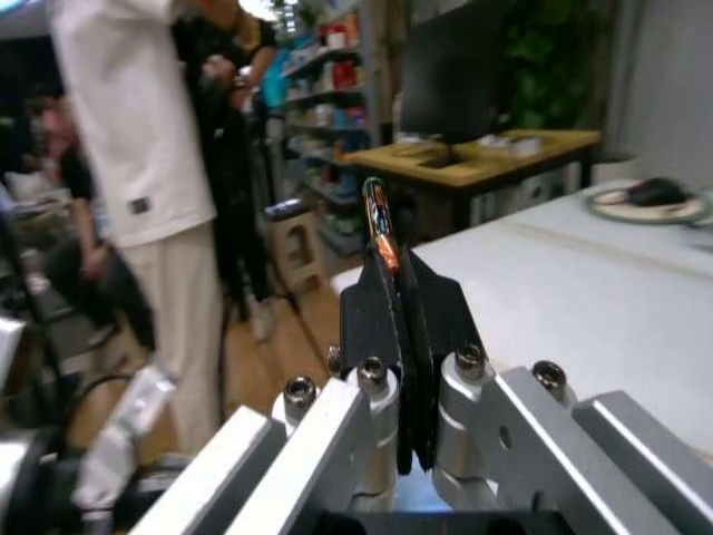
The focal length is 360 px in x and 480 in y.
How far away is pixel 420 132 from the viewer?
156.6 centimetres

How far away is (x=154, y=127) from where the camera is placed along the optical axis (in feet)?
3.063

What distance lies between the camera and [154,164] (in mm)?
951

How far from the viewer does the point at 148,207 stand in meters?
0.966

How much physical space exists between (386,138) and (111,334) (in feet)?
7.356

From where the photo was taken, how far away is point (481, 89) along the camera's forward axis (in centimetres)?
126.4

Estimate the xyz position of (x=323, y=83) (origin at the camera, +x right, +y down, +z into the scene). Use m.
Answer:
(-0.262, -1.208, 3.080)

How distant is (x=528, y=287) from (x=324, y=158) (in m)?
2.860

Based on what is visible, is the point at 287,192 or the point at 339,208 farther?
the point at 287,192

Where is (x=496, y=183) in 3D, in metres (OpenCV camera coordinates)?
(0.545, -0.251, 1.374)

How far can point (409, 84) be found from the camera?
1597mm

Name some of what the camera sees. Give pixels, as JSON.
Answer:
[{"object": "thin wrapper", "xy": [379, 229]}]

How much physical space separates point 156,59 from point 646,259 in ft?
3.583

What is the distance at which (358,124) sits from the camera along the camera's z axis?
2.871 meters

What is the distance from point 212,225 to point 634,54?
2.647 m

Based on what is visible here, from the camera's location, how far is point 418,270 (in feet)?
0.408

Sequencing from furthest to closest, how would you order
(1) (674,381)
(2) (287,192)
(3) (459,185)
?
1. (2) (287,192)
2. (3) (459,185)
3. (1) (674,381)

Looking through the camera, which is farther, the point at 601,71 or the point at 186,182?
the point at 601,71
